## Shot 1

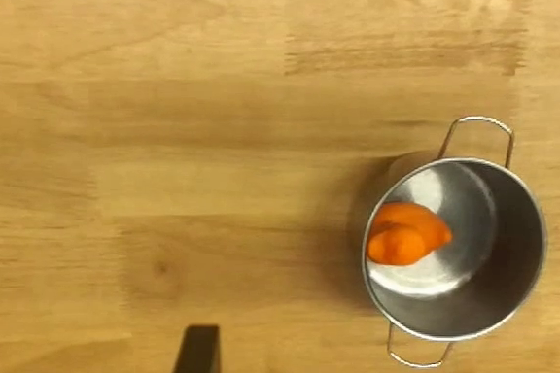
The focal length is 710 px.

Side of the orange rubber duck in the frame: right.
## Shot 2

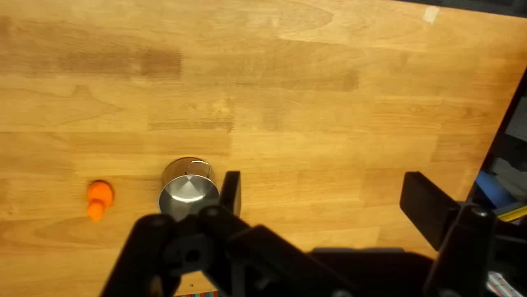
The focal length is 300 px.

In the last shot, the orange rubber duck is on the left.
